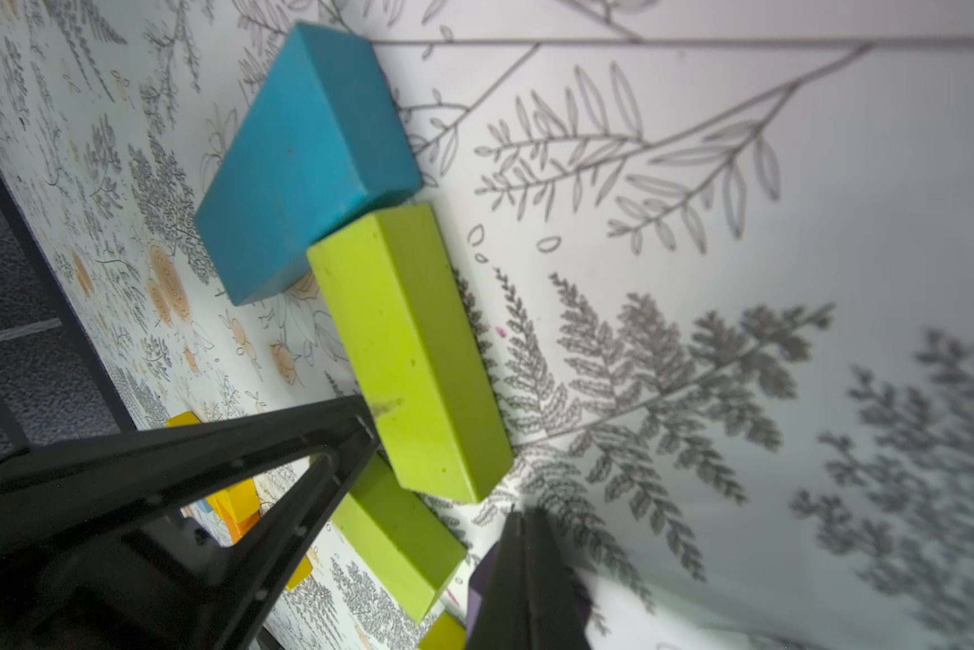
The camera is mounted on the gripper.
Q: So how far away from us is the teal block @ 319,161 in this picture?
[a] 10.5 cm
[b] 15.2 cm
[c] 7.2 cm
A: c
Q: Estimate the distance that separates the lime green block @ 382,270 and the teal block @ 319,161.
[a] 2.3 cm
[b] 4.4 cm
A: a
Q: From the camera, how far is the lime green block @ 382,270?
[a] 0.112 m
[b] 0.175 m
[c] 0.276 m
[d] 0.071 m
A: d
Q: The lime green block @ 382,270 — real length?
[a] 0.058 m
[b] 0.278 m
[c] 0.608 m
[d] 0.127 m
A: a
